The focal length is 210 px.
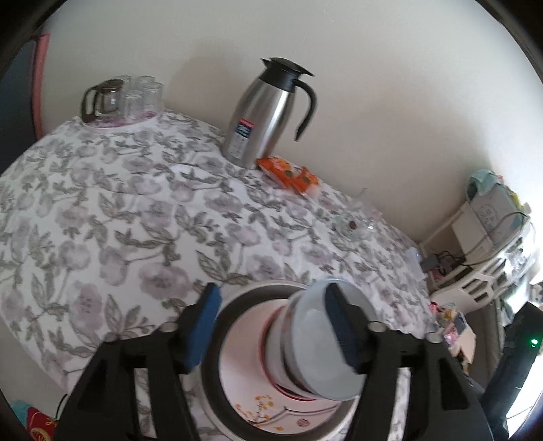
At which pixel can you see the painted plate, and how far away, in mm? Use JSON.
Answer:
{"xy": [244, 343], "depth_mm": 209}

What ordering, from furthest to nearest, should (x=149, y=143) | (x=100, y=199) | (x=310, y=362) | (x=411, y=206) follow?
(x=411, y=206) > (x=149, y=143) > (x=100, y=199) > (x=310, y=362)

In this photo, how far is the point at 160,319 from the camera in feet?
0.755

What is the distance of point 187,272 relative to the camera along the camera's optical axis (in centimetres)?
28.7

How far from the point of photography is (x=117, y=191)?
0.982ft

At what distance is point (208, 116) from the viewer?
549 mm

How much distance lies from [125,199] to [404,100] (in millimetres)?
712

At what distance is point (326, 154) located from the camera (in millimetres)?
576

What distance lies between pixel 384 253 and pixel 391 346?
0.545 meters

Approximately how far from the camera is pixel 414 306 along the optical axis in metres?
0.460

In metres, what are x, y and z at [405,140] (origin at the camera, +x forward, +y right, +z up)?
(0.486, 0.407, 0.279)

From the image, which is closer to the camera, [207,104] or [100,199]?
[100,199]

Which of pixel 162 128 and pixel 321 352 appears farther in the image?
pixel 162 128

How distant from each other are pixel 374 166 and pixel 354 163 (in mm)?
68

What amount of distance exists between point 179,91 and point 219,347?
682 mm

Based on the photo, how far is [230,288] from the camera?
0.301 metres

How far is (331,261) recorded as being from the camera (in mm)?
422

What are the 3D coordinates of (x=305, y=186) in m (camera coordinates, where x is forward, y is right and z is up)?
(0.486, 0.084, 0.113)
